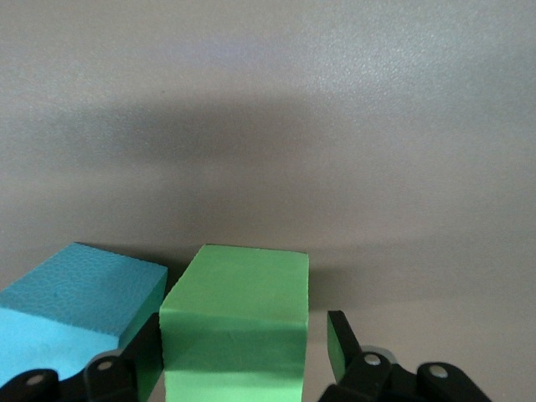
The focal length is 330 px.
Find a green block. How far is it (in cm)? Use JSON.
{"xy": [235, 313], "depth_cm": 12.6}
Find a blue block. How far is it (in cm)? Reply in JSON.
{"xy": [79, 307], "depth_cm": 14.5}
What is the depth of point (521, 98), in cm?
14.8
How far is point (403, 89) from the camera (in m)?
0.150
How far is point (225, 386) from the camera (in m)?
0.133
